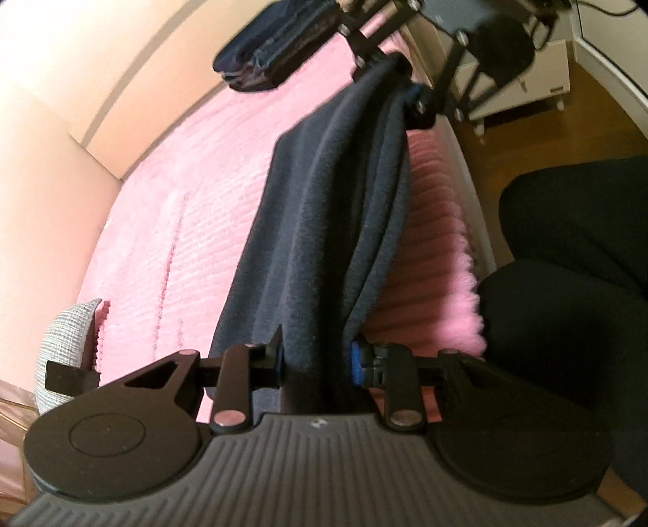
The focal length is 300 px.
> Work out how far point (216, 132) is from the camera's viewpoint. Give it in centimeters. A rough figure will do.
73cm
> Work out how far the pink bed @ (174, 211) is from the camera's viewpoint. Give it in centimeters. A rough figure will do.
63cm
> Work out how far point (302, 347) is from the camera's viewpoint. Give it in centimeters. A rough figure will do.
12cm
> Work out how far point (196, 289) is from the camera's viewpoint. Give it in centimeters. A rough figure will do.
44cm
> Work out how far point (181, 58) is from the camera's viewpoint. Give it in centimeters. A rough figure will do.
89cm
> Work out how far point (196, 134) is from the camera's viewpoint. Give it in centimeters. A rough figure will do.
85cm
> Point (216, 50) vs point (253, 191): is the first one nearer the camera?
no
